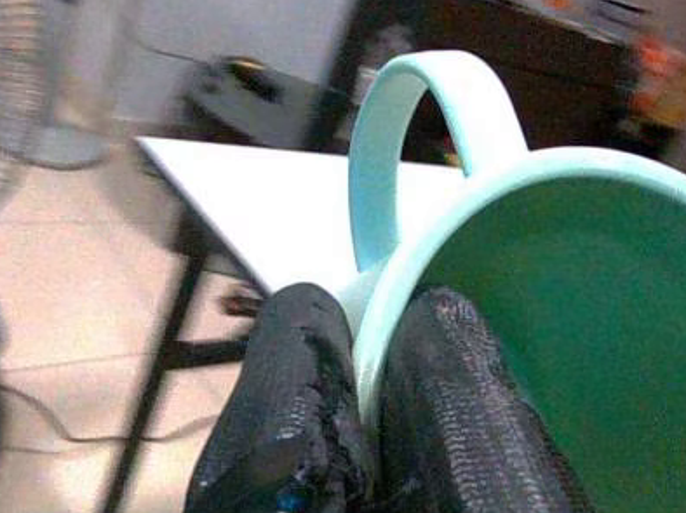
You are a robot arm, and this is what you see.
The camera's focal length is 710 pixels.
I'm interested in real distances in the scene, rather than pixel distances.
From the spot at pixel (371, 173) to the spot at pixel (507, 169) it is 5 cm.
Looking through the camera, the spot at pixel (507, 169) is about 9 cm away.
The distance from the spot at pixel (347, 456) to the spot at pixel (380, 366) is 2 cm.
The spot at pixel (354, 393) and the spot at pixel (639, 315) are 6 cm apart.
The z-distance from the camera to the spot at pixel (347, 456) is 6 cm.
